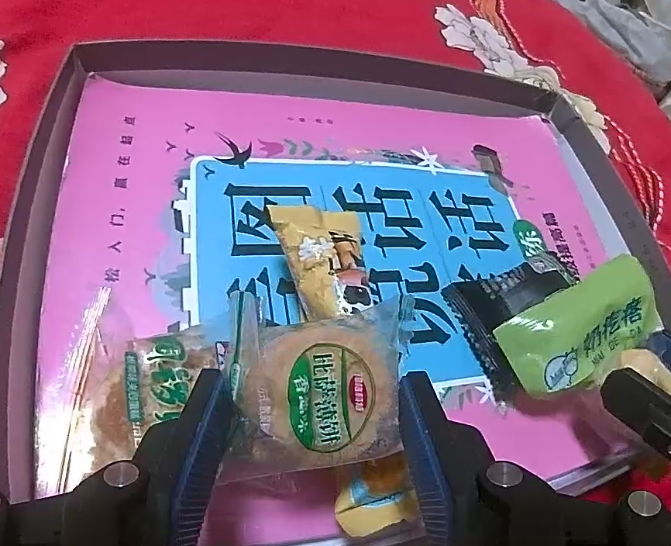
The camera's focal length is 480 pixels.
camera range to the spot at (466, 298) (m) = 0.20
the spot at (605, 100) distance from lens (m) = 0.37
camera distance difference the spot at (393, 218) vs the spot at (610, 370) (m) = 0.05
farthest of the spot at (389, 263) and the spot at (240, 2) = spot at (240, 2)
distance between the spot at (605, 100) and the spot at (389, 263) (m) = 0.32
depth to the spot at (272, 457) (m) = 0.11
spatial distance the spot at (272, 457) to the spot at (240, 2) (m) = 0.31
